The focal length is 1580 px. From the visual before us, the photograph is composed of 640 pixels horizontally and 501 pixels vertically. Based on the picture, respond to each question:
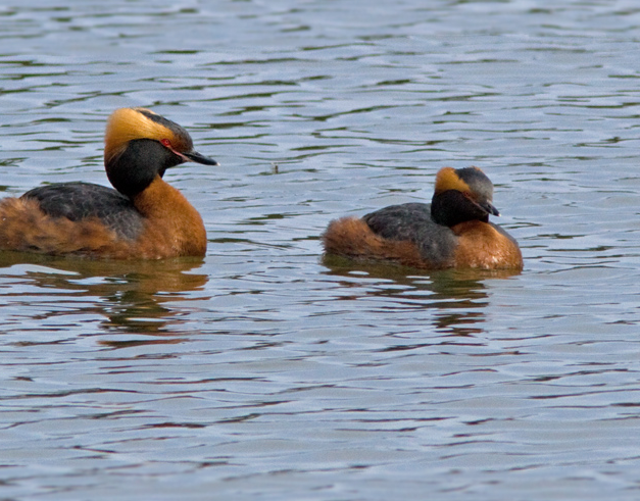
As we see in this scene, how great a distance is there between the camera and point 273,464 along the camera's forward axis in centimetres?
841

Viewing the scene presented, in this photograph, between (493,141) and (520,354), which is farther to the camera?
(493,141)

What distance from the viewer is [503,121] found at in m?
18.1

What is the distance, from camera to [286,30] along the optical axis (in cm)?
2247

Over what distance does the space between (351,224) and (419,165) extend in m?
3.27

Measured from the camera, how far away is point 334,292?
12.2 metres

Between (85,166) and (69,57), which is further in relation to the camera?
(69,57)

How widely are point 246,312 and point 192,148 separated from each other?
107 inches

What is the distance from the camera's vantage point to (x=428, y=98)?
63.0 ft

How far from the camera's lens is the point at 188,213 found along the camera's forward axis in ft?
44.3

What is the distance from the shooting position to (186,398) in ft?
30.9

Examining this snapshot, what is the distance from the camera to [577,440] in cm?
879

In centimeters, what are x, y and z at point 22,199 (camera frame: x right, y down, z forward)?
(-258, -44, 1366)

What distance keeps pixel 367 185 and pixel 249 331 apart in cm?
495

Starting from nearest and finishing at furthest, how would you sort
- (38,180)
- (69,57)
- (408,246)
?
(408,246)
(38,180)
(69,57)

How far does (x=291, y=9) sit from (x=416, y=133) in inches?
260

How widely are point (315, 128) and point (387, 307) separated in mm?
6448

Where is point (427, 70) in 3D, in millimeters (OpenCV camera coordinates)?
(1394, -2337, 20537)

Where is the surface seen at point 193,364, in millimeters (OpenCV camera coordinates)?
(-813, 734, 10150)

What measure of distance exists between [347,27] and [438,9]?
5.76 ft

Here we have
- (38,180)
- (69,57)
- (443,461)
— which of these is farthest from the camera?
(69,57)

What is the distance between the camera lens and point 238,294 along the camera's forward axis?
12.1m
